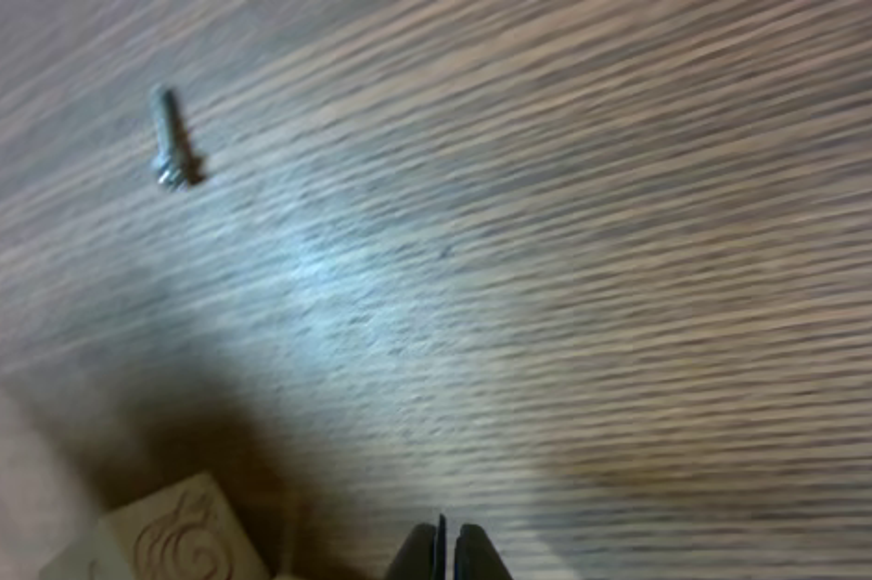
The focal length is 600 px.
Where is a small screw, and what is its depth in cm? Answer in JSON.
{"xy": [173, 149], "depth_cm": 13.4}
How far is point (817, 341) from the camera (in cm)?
9.0
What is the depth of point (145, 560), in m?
0.12
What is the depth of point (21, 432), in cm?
17.4
